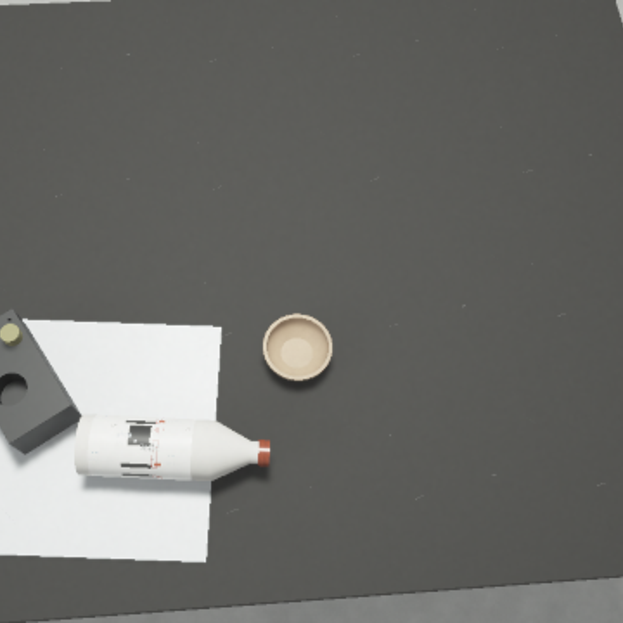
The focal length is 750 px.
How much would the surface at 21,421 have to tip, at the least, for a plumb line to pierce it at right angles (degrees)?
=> about 1 deg
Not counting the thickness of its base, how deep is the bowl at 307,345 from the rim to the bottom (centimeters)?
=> about 2.5 cm
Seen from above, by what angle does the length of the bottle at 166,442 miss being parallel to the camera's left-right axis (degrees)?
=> about 1 deg
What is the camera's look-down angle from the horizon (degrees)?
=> about 68 deg
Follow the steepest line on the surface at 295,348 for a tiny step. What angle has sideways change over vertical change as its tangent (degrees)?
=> about 89 deg
